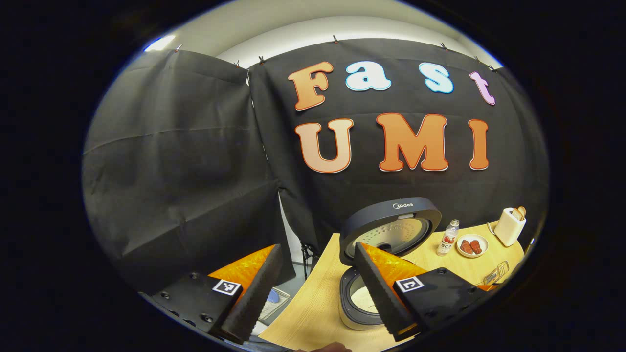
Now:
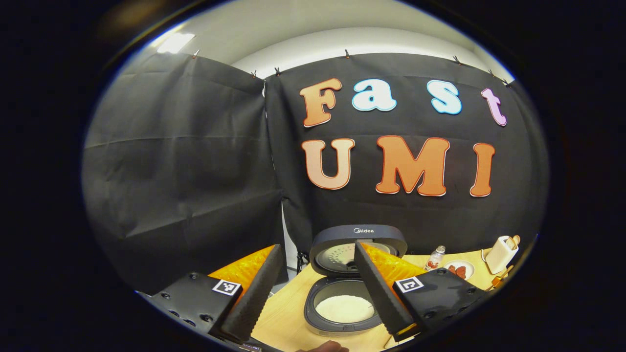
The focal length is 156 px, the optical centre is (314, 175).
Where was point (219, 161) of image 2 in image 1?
[209, 154]
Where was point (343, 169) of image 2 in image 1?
[343, 150]
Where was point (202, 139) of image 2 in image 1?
[188, 131]
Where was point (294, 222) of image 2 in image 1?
[294, 213]
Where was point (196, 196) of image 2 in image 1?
[188, 196]
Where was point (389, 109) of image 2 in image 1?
[384, 89]
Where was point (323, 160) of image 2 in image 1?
[320, 142]
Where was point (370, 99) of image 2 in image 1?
[365, 79]
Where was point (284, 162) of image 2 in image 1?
[276, 150]
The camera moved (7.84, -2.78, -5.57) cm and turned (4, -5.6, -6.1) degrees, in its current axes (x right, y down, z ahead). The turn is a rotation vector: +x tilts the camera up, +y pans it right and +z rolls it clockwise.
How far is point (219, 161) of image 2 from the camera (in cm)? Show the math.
In image 1: (209, 154)
Lens distortion: too large to triangulate
Estimated depth: about 68.2 cm
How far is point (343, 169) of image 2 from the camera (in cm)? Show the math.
In image 1: (343, 150)
Lens distortion: small
Corrected for the turn = (343, 150) rotated by (-4, 5.6, 6.1) degrees = (361, 165)
Disparity in x = 361 - 343 = 18 px
Pixels from centre = 361 - 314 = 47 px
Depth = (focal length * move right - pixels from centre * move ahead) / disparity = (156 * 7.84 - 47 * (-5.57)) / 18 = (1223.04 - (-261.79)) / 18 = 1484.83 / 18 = 82.5 cm
